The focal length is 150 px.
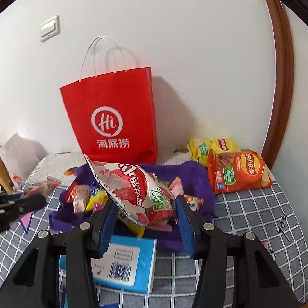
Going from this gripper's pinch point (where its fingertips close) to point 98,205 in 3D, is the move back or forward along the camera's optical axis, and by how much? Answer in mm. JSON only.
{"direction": "forward", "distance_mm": 130}

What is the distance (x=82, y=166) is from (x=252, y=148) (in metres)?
0.634

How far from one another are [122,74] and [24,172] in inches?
22.83

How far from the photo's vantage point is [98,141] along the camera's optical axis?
1.258 ft

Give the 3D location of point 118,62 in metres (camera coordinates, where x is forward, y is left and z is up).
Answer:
(0.360, 0.100, 0.272)

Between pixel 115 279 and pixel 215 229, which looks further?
pixel 115 279

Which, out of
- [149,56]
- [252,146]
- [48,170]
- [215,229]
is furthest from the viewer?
[252,146]

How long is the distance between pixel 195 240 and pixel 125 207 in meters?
0.049

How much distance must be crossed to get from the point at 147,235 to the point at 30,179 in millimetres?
492

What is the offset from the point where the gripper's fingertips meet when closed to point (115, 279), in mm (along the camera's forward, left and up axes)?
(14, 46, -131)

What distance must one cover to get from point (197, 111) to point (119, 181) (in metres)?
0.410

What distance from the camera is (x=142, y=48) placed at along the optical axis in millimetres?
337

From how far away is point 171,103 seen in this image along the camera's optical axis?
43.3cm

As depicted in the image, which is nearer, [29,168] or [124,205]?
[124,205]

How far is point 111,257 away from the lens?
0.170 m

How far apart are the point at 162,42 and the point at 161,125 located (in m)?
0.268

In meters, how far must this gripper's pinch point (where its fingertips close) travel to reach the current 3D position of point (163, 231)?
0.172

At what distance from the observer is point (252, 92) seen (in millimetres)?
385

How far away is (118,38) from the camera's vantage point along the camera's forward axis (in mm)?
316

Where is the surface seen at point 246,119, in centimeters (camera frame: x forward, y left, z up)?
(44.5, -33.6, 12.8)

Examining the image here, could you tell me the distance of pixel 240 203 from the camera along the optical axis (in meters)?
0.290

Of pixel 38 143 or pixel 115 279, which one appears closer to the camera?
pixel 115 279

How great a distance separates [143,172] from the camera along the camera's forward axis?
11.4cm

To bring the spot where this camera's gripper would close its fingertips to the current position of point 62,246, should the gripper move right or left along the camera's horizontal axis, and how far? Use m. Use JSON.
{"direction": "left", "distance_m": 0.044}

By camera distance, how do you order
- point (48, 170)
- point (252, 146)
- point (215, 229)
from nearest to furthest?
1. point (215, 229)
2. point (48, 170)
3. point (252, 146)

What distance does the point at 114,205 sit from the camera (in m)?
0.095

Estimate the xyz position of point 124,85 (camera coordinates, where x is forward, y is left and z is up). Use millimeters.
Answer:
(291, 62, 149)
